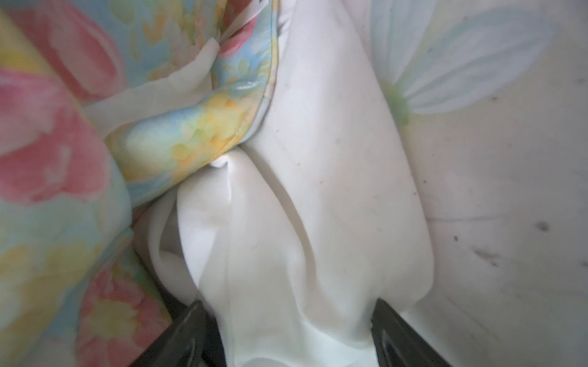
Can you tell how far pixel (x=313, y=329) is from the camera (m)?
0.092 m
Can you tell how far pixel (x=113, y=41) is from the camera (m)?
0.071 m
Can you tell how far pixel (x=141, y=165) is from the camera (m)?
0.077 m
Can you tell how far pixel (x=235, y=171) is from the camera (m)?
0.091 m
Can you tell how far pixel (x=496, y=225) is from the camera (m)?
0.071 m
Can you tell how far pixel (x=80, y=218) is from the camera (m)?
0.060 m
